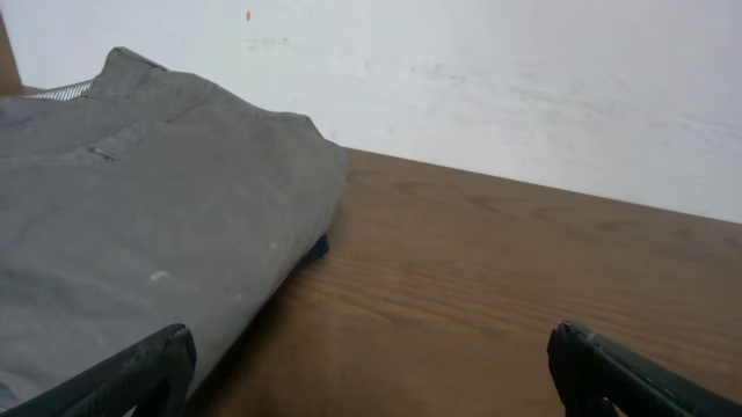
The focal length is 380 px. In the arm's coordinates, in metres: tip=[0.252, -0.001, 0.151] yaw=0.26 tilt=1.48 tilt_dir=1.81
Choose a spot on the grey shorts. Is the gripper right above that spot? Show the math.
Grey shorts: at (129, 220)
Where the gripper would land: below the picture
Error right in the picture ≈ -0.128 m
Error up in the picture ≈ 0.115 m
Picture right, in the arm's axes = (cos(yaw), sin(yaw)) = (cos(0.26), sin(0.26)) = (0.966, 0.257)
Picture up, in the arm's axes = (-sin(yaw), cos(yaw)) = (-0.257, 0.966)
Move = error right × picture right + error up × picture up = -0.128 × (0.966, 0.257) + 0.115 × (-0.257, 0.966) = (-0.153, 0.078) m
Target = tip + move = (0.252, -0.001) + (-0.153, 0.078) = (0.099, 0.077) m
Distance to move = √((-0.153)² + 0.078²) = 0.172 m
Lined up (within 0.02 m)? 0.172 ≥ 0.02, so no
